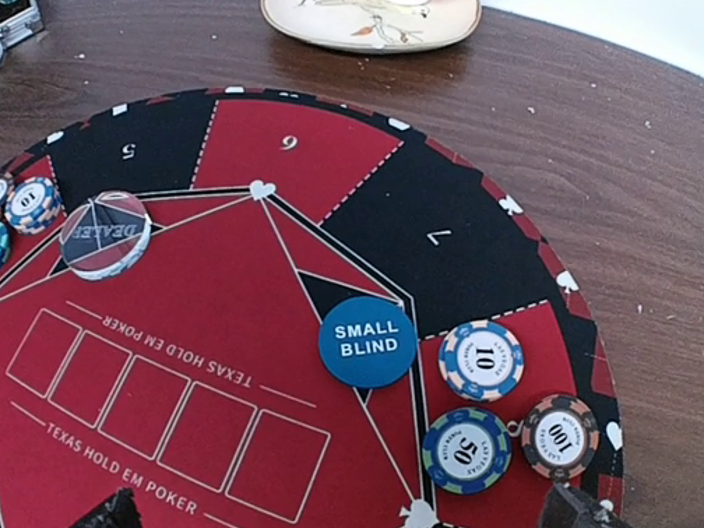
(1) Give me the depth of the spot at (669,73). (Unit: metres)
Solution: About 0.387 metres.
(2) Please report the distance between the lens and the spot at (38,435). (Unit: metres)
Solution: The depth is 0.200 metres.
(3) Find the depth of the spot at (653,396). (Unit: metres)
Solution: 0.220 metres.
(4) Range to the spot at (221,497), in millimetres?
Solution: Estimated at 192 millimetres.
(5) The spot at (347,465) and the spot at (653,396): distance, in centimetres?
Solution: Just about 17.2 centimetres.
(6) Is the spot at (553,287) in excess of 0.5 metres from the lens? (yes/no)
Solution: No
